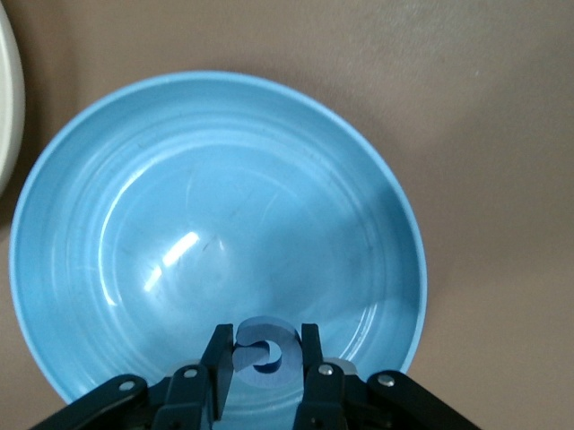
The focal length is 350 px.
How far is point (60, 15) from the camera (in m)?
0.172
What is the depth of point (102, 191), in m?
0.176
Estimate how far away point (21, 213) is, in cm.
16.1
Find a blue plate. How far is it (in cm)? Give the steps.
Location: (202, 201)
Edges: (10, 246), (413, 214)
Apparent size = √((413 − 10)² + (246 − 214)²) = 404 px
Real size ≈ 18.7 cm
Depth = focal length × real size / apparent size = 350 × 18.7 / 404 = 16.2 cm
